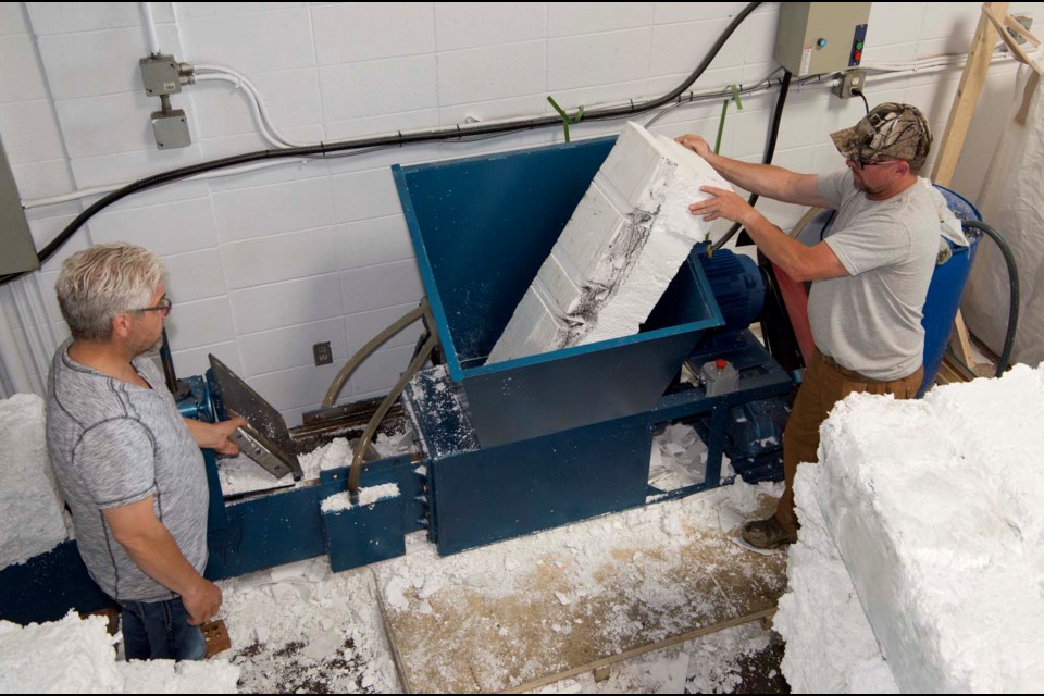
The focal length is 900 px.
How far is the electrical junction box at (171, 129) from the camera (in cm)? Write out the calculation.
Edge pixels: (151, 129), (189, 129)
Real span ≈ 11.4 cm
Span in pixels = 189 - 151 = 38 px
Depth = focal length × real span / span in pixels = 900 × 11.4 / 38 = 270.0 cm
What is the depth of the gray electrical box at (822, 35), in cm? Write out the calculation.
Edge pixels: (775, 39), (864, 39)
Real span ≈ 32.1 cm
Span in pixels = 864 - 775 = 89 px
Depth = focal length × real span / span in pixels = 900 × 32.1 / 89 = 324.6 cm
